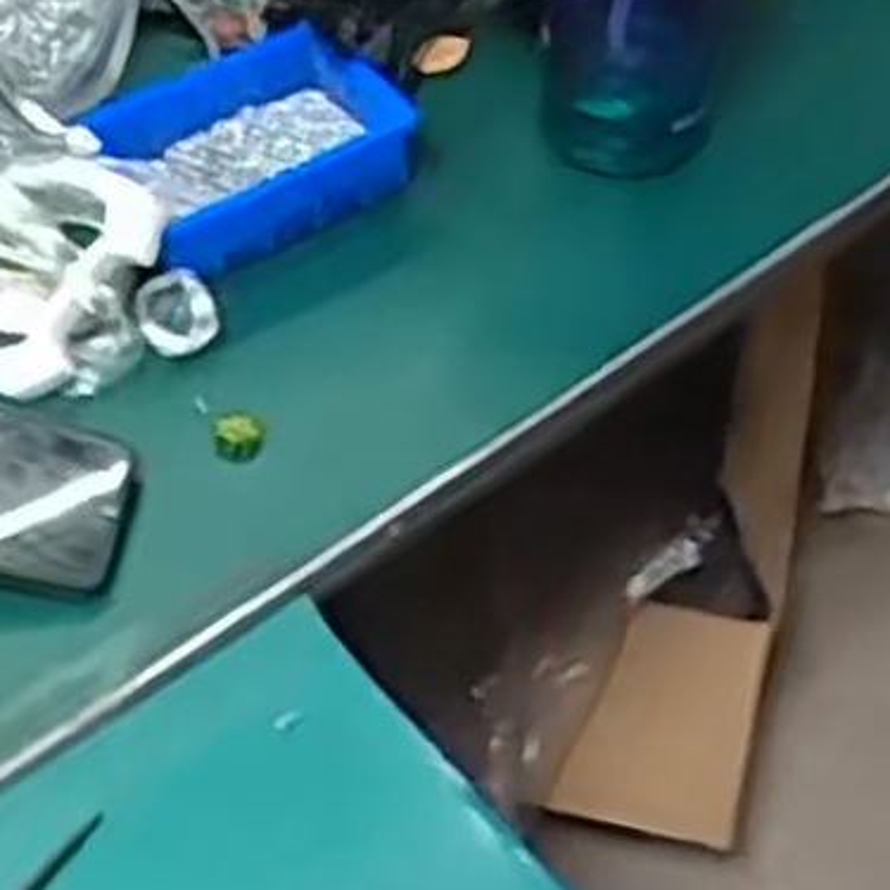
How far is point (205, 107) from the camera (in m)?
0.836
